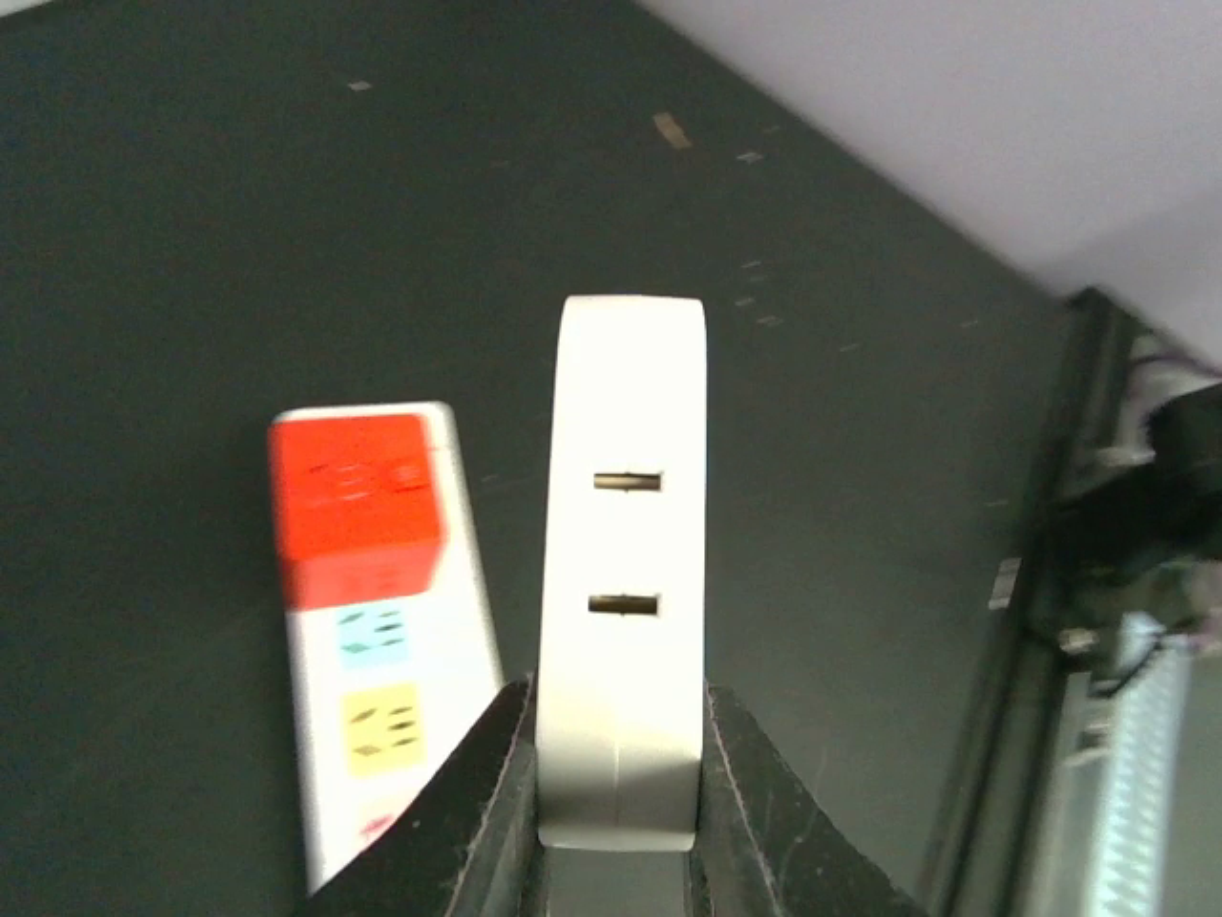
Operator: What's the minimum gripper opening that fits around the red block? [centimetres]
Robot: 6
